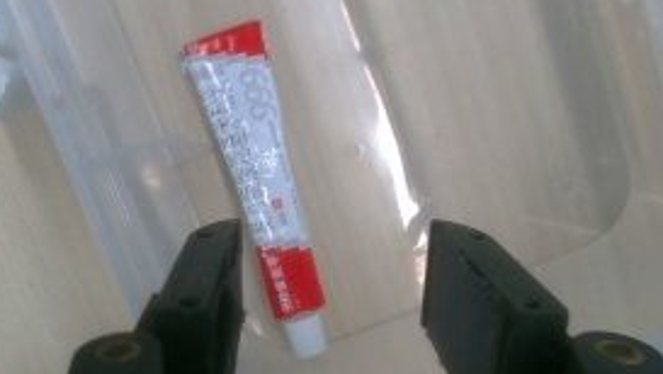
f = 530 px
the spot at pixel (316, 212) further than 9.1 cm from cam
yep
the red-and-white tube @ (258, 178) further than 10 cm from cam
yep
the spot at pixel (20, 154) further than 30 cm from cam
nope
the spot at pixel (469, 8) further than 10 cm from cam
yep
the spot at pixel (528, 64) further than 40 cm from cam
nope
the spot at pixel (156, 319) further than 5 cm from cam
yep
